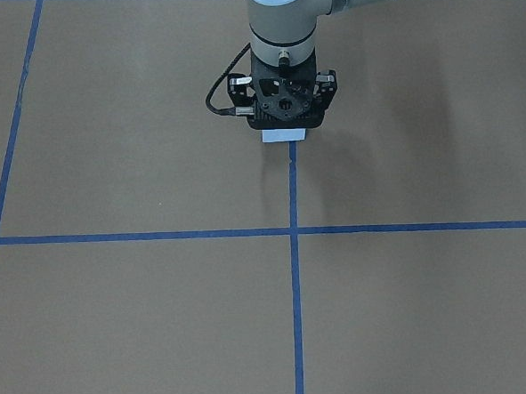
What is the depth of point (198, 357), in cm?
76.0
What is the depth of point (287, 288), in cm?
80.3
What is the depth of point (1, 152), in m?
0.857
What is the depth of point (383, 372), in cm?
76.2
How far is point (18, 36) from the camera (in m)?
0.935
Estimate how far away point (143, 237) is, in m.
0.818
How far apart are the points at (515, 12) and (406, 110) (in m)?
0.267
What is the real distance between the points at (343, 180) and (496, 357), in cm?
30.7
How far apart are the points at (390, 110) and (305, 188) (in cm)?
17.8
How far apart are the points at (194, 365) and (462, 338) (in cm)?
33.7
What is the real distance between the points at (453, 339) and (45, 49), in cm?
72.2
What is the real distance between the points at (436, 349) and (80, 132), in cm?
57.5
